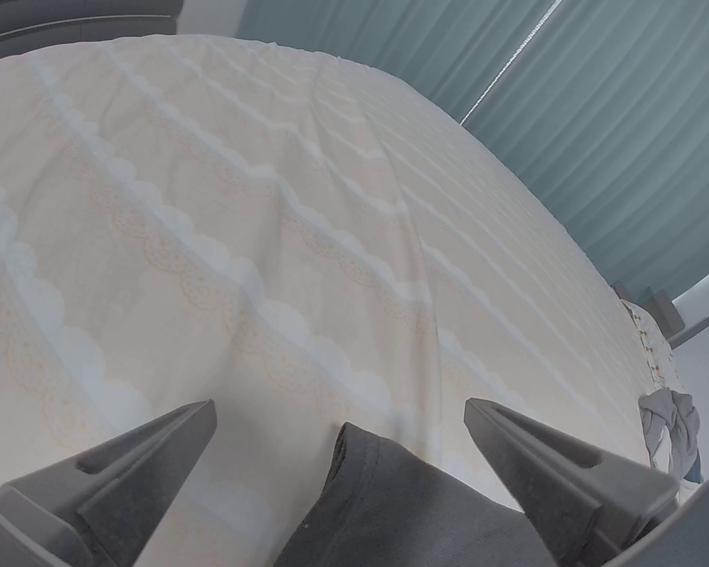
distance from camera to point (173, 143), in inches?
approx. 6.2 inches
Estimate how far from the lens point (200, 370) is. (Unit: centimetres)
approx. 9.6 centimetres
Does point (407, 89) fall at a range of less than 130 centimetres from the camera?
yep
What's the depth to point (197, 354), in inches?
approx. 3.9 inches
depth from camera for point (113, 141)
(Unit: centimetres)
approx. 12.8 centimetres
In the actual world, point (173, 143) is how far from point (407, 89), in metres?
approx. 0.973 metres
